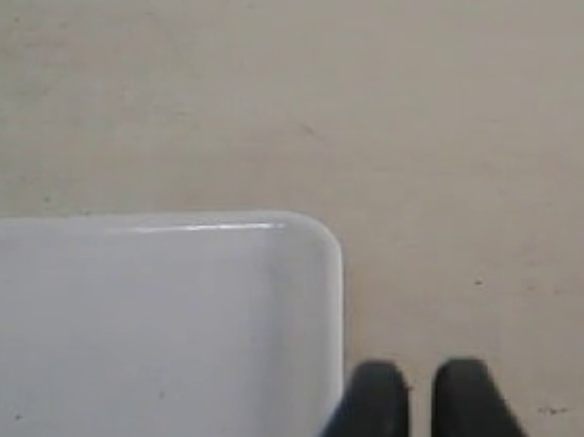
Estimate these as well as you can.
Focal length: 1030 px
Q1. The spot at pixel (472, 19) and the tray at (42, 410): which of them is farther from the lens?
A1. The spot at pixel (472, 19)

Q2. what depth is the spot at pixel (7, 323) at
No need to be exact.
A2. About 40 cm

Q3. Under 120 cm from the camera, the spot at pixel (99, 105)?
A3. Yes

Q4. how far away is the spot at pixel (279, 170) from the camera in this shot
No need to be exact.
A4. About 47 cm

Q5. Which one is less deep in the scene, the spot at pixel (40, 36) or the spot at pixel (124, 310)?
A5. The spot at pixel (124, 310)

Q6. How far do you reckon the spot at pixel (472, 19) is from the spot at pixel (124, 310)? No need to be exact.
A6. About 29 cm

